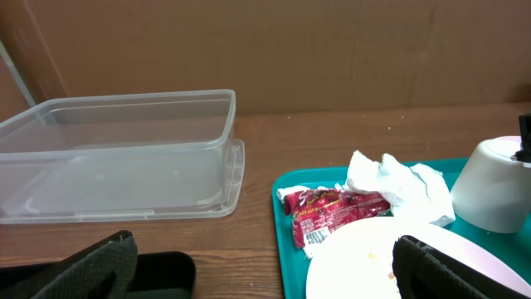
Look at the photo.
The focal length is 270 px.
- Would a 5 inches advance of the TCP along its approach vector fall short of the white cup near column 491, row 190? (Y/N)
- Y.
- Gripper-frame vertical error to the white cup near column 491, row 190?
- Down by 3.5 inches.
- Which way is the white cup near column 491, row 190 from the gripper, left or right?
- Right.
